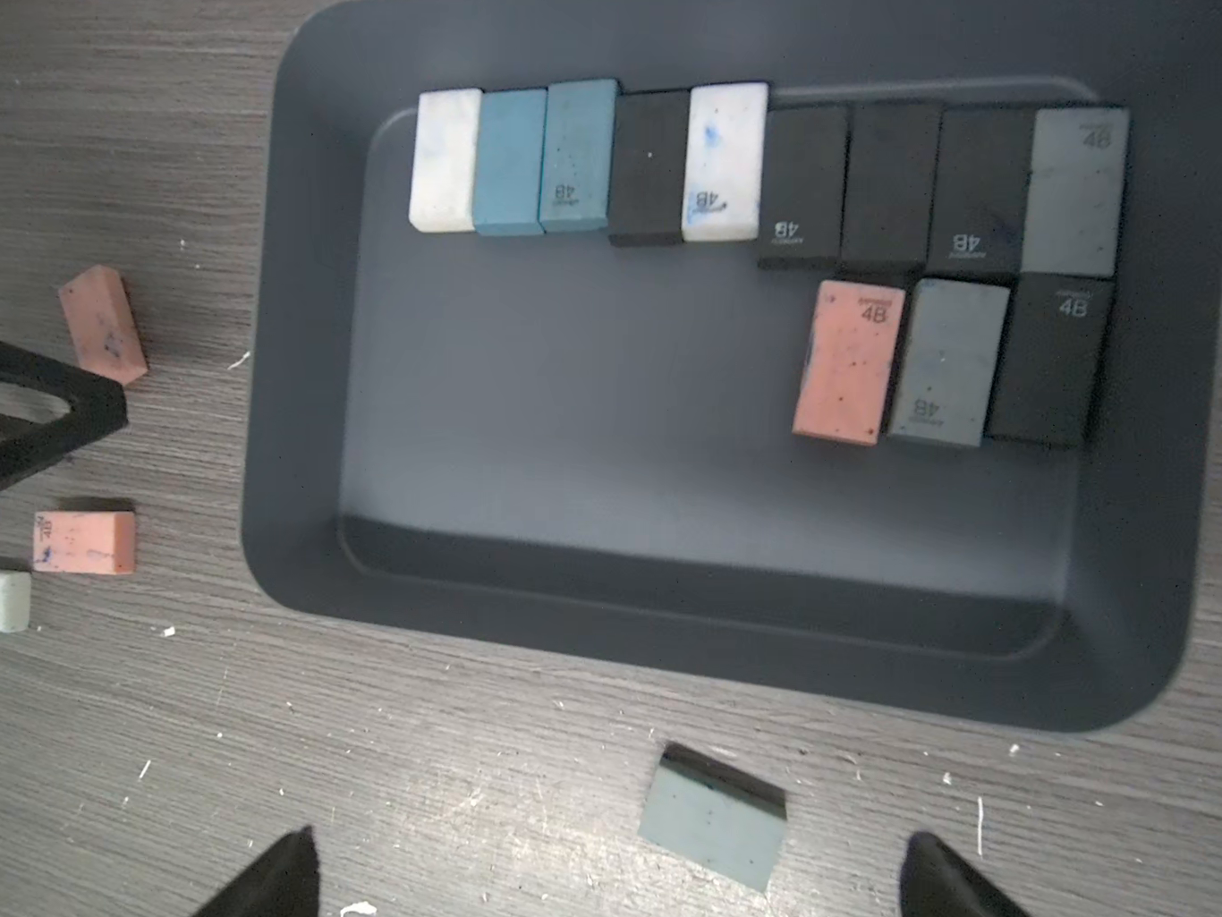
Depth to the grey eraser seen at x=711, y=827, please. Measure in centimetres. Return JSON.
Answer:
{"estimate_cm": 19.9}
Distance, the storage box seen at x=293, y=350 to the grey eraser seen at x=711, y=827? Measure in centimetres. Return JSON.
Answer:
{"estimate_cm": 20.9}
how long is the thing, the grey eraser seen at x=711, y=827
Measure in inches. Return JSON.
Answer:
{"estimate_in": 1.8}
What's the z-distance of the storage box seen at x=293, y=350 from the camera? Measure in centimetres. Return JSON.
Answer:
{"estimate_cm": 21.2}
